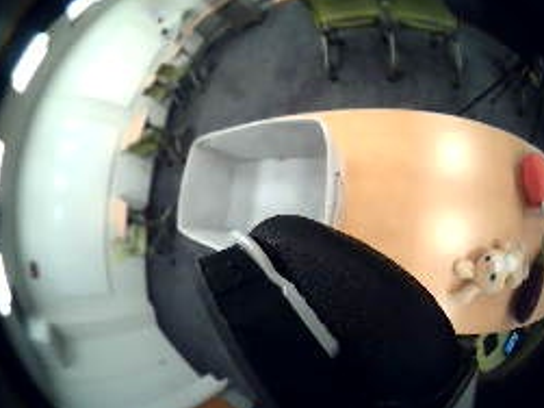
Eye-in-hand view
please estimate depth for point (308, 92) The camera is 114.2 centimeters from point (308, 92).
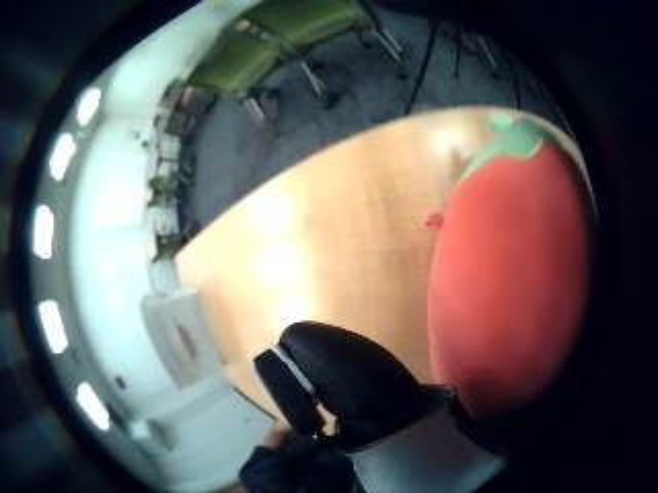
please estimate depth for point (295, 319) The camera is 18.4 centimeters from point (295, 319).
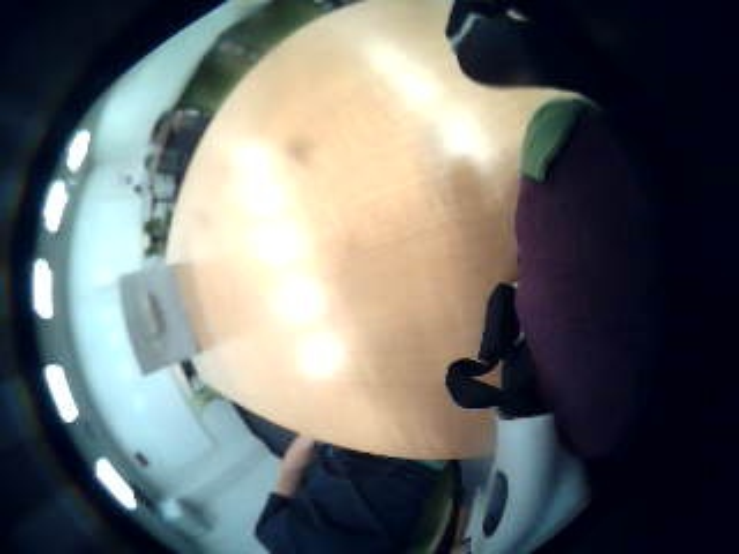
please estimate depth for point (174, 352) The camera is 28.0 centimeters from point (174, 352).
